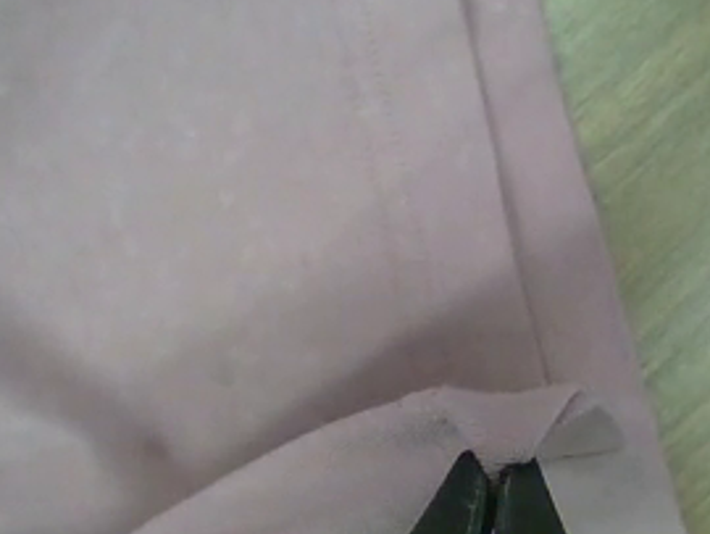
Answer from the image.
sensor-to-surface at x=80, y=290 distance: 0.234 metres
the surface at x=22, y=77 camera range: 0.230 metres
range to the surface at x=290, y=509: 0.229 metres
the surface at x=385, y=443 depth value: 0.223 metres
